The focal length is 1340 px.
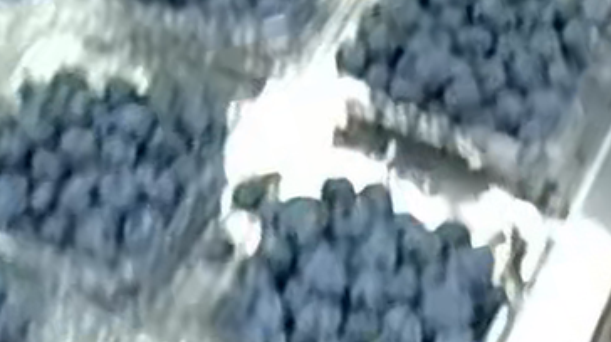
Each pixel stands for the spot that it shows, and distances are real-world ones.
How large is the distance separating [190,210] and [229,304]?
4.7cm

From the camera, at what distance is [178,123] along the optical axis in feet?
1.837

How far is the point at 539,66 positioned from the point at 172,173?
170 millimetres

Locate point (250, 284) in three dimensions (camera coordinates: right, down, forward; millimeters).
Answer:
(-21, 44, 524)

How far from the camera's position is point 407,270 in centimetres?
52.1

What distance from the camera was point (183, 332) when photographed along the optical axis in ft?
1.696

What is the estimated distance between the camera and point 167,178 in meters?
0.546

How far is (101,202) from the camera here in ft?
1.773

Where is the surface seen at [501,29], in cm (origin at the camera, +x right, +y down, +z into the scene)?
(8.6, -6.2, 59.7)

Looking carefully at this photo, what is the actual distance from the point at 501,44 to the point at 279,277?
15.3cm

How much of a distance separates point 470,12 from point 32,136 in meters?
0.200

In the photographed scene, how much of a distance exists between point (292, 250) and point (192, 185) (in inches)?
2.40

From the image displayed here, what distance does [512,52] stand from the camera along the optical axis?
59.3 cm

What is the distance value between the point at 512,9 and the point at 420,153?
7.6cm

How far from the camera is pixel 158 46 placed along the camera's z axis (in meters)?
0.598

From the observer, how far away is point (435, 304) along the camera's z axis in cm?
51.1

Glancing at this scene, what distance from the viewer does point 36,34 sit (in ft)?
1.986

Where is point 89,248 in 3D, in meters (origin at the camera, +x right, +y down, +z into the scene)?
(-0.084, 0.030, 0.521)
